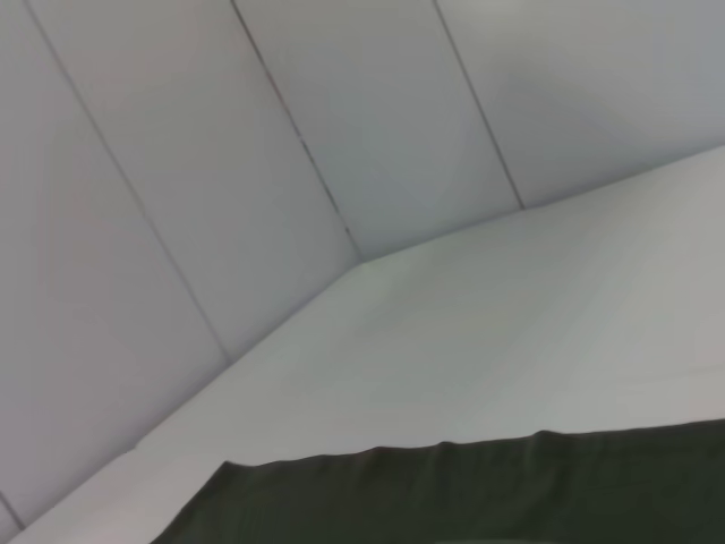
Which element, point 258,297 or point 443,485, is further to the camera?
point 258,297

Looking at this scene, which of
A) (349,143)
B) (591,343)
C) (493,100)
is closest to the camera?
(591,343)

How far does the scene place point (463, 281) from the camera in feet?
3.04

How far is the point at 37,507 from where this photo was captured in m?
0.88

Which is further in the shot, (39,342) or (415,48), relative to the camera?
(415,48)

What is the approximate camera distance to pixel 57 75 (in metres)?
1.00

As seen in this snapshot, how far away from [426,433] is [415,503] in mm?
97

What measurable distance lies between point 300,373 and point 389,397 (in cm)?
24.7

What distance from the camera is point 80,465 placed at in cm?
93.3

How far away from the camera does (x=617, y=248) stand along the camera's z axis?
0.76 meters

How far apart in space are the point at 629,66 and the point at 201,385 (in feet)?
2.57

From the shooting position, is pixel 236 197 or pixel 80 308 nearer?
pixel 80 308

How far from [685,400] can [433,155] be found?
793mm

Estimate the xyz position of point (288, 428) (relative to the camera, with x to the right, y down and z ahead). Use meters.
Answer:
(-0.086, 0.164, 0.733)

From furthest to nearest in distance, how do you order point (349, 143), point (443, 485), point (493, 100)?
1. point (349, 143)
2. point (493, 100)
3. point (443, 485)

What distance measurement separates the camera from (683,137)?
94.2cm

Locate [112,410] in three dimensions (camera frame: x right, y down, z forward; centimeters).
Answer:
(-36.3, 19.2, 97.9)

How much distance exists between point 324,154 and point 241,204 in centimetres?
20.2

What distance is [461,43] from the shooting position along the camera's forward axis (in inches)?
41.46

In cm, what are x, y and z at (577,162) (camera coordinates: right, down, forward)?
(31.3, -16.9, 103.9)

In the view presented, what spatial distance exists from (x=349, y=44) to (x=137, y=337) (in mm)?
590

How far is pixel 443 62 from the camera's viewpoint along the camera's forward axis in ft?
3.56

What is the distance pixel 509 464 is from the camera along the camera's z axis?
468mm
